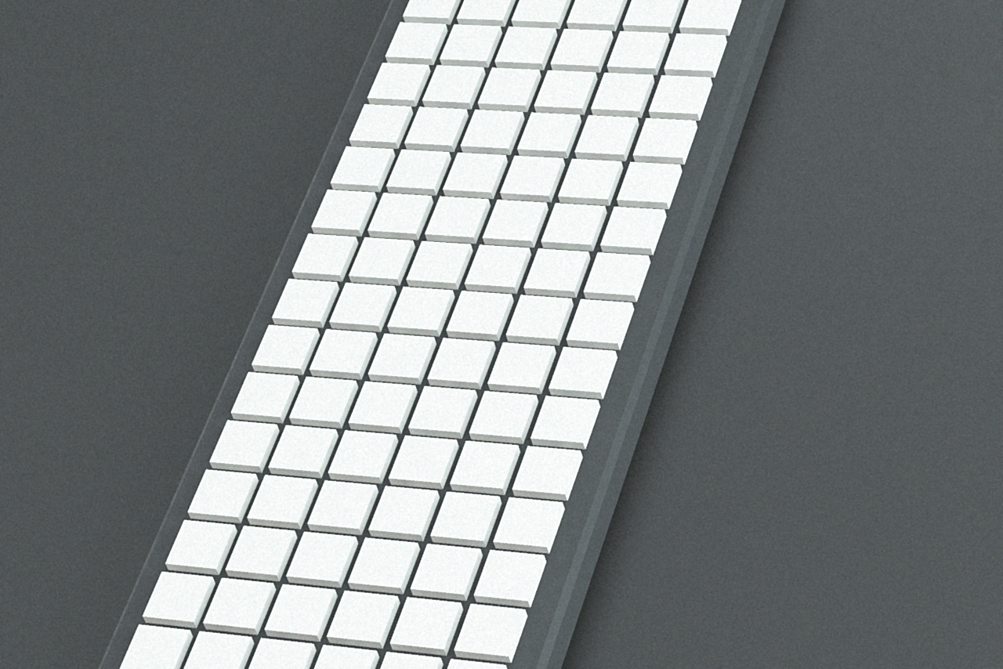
Say how far point 523,178 is from the keyboard at 455,343.
6.8 cm
Tell me the distance from the camera to point 409,336.
101.3 cm
If I'm looking through this camera, how far away is the keyboard at 455,343?
100.6 cm
